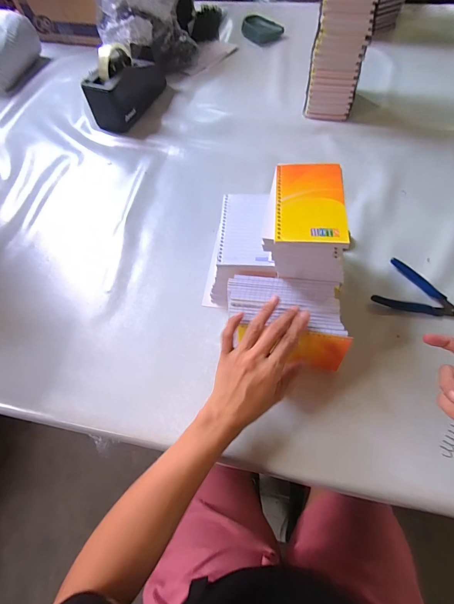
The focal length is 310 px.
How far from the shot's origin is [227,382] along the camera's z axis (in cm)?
33.1

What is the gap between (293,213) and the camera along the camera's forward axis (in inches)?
13.99

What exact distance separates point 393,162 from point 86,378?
0.655 meters

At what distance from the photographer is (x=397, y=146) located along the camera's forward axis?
1.978 ft

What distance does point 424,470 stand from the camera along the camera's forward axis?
1.145ft

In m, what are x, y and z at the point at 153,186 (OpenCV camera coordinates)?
(-0.141, -0.224, 0.591)

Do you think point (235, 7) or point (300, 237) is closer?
point (300, 237)

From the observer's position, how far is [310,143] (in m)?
0.624

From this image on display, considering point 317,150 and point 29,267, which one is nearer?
point 29,267

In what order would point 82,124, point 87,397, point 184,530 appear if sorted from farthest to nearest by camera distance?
point 82,124 → point 184,530 → point 87,397

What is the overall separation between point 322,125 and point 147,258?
1.538 feet

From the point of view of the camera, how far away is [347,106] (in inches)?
24.65

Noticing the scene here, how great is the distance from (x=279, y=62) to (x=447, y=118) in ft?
1.317

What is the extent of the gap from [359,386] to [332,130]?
0.527 metres

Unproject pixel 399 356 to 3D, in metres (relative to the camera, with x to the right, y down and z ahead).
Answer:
(0.232, 0.073, 0.413)

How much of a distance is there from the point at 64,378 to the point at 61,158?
46.2cm

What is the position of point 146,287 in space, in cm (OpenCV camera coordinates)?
(-12.7, -2.2, 48.5)

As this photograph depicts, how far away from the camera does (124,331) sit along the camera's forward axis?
17.92 inches

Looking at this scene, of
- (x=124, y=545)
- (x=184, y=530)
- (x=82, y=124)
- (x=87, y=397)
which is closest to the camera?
(x=124, y=545)

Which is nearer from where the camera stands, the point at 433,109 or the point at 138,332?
the point at 138,332

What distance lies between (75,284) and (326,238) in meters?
0.393

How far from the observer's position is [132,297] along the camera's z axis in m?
0.477

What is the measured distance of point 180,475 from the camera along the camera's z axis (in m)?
0.302
